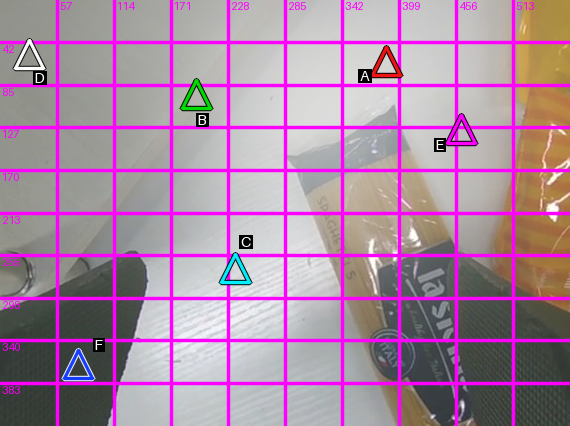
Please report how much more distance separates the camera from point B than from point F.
8.4 in
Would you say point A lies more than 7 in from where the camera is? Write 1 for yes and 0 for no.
1
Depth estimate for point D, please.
13.3 in
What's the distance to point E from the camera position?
14.2 in
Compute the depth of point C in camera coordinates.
14.5 in
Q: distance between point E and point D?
11.5 in
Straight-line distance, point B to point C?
4.9 in
